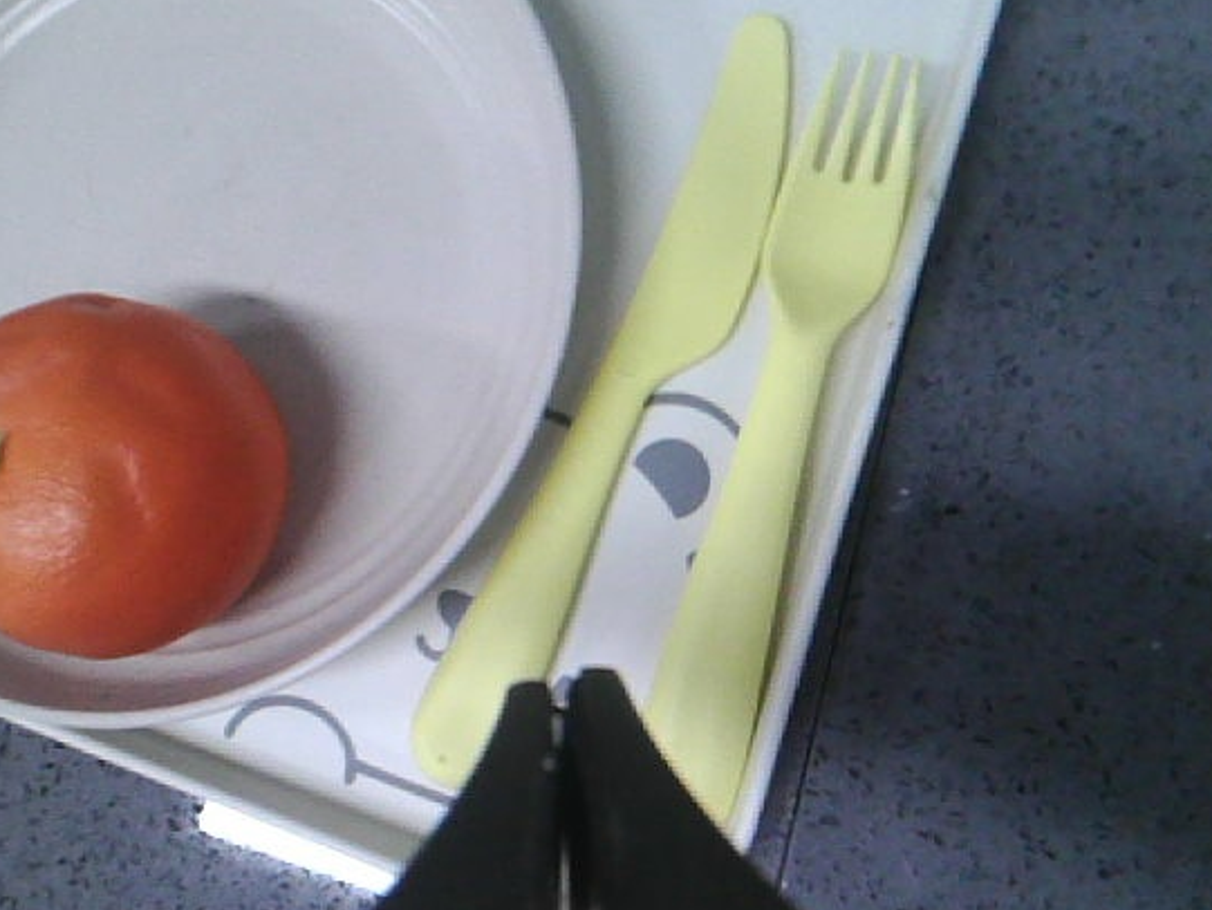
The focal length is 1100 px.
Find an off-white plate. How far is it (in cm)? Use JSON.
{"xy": [303, 146], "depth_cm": 26.3}
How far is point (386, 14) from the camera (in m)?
0.262
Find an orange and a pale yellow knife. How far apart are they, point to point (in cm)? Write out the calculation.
Orange: pixel (95, 460), depth ≈ 19.7 cm
Pale yellow knife: pixel (691, 294), depth ≈ 23.4 cm
Difference across the image ≈ 11.6 cm
Depth difference = 23.4 - 19.7 = 3.7 cm
Total distance = √(difference across the image² + depth difference²) = √(11.6² + 3.7²) = 12.2 cm
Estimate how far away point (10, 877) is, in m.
0.257
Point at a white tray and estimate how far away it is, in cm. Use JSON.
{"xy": [308, 758], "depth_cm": 24.1}
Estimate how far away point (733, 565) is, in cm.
22.1
